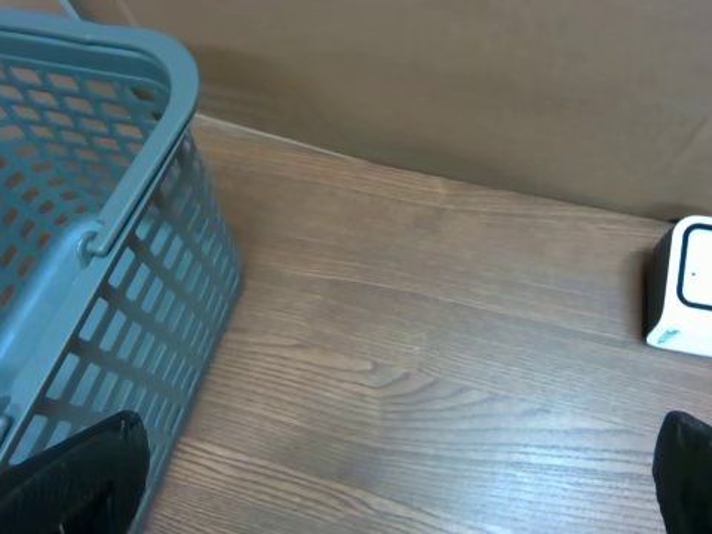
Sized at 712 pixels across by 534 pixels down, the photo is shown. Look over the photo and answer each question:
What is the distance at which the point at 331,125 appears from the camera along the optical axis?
627 mm

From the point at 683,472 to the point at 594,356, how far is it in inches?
18.42

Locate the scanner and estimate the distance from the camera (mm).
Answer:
(708, 285), 441 mm

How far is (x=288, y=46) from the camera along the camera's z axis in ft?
1.777

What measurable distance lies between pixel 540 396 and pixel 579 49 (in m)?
0.337

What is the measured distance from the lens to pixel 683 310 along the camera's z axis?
44.1 cm

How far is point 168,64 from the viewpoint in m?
0.335

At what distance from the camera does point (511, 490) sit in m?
0.449

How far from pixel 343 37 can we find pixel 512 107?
191 millimetres

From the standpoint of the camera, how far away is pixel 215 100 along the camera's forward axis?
675 millimetres

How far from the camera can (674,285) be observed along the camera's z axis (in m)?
0.448

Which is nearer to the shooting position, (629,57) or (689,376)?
(629,57)

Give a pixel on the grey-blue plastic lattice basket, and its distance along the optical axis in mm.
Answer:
[66,238], 587 mm

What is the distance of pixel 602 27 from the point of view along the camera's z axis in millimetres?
389

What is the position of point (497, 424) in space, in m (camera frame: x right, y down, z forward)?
(0.144, 0.160, 0.477)

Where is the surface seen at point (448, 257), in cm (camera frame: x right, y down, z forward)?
(11.1, -1.1, 56.7)

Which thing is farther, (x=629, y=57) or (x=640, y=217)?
(x=640, y=217)

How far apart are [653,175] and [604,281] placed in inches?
5.03

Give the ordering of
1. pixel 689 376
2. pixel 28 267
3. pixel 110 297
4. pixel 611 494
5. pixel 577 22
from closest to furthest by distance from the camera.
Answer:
pixel 110 297, pixel 577 22, pixel 611 494, pixel 689 376, pixel 28 267
